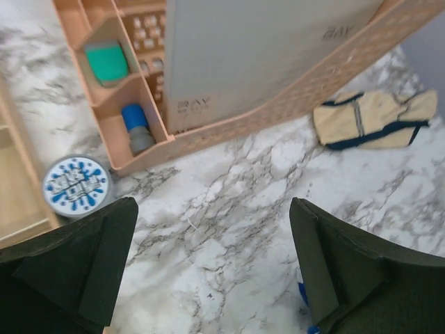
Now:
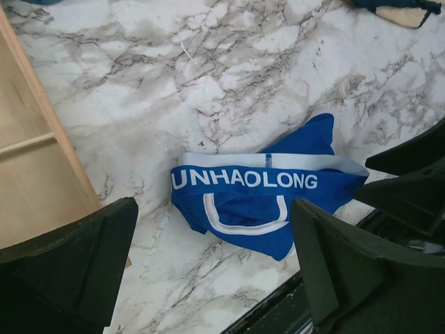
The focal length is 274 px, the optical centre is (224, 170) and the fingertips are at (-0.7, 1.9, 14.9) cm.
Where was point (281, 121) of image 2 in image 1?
[281, 261]
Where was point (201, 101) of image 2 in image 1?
[207, 260]
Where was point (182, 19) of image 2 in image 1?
[187, 202]
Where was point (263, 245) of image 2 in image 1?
out of view
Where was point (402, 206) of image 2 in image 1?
out of view
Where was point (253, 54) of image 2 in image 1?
[248, 212]
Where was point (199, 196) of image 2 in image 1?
out of view
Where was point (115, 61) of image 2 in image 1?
[140, 245]
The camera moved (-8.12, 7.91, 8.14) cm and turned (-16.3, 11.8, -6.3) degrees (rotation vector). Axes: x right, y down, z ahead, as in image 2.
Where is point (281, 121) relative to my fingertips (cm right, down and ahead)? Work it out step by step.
Match in image 1: (281, 261)
Lens distortion: small
Corrected for the turn = (281, 261) rotated by (16.3, -11.8, 6.3) degrees = (217, 181)
Parallax in x = 217 - 281 = -64 px
Pixels from centre = 217 - 224 = -7 px
Depth = (focal length * move right - pixels from centre * move ahead) / parallax = (274 * (-8.12) - (-7) * 8.14) / (-64) = (-2224.88 - (-56.98)) / (-64) = -2167.9 / (-64) = 33.9 cm
Right of the camera = (x - centre x) * depth / focal length = (281 - 224) * 33.9 / 274 = 7.1 cm
Down from the camera = (y - centre y) * depth / focal length = (121 - 170) * 33.9 / 274 = -6.1 cm
Offset = (right, down, depth) - fingertips = (7.1, -6.1, 33.9) - (-0.7, 1.9, 14.9) = (7.8, -8.0, 19.0) cm
Is that point where the fingertips would close? no
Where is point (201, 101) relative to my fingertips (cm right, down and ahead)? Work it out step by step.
Match in image 1: (207, 260)
Lens distortion: small
Corrected for the turn = (207, 260) rotated by (16.3, -11.8, 6.3) degrees = (145, 175)
Parallax in y = 175 - 101 = 74 px
Pixels from centre = 175 - 170 = 5 px
Depth = (focal length * move down - pixels from centre * move ahead) / parallax = (274 * 7.91 - 5 * 8.14) / 74 = (2167.34 - 40.7) / 74 = 2126.64 / 74 = 28.7 cm
Right of the camera = (x - centre x) * depth / focal length = (201 - 224) * 28.7 / 274 = -2.4 cm
Down from the camera = (y - centre y) * depth / focal length = (101 - 170) * 28.7 / 274 = -7.2 cm
Offset = (right, down, depth) - fingertips = (-2.4, -7.2, 28.7) - (-0.7, 1.9, 14.9) = (-1.7, -9.1, 13.8) cm
Is that point where the fingertips would close? no
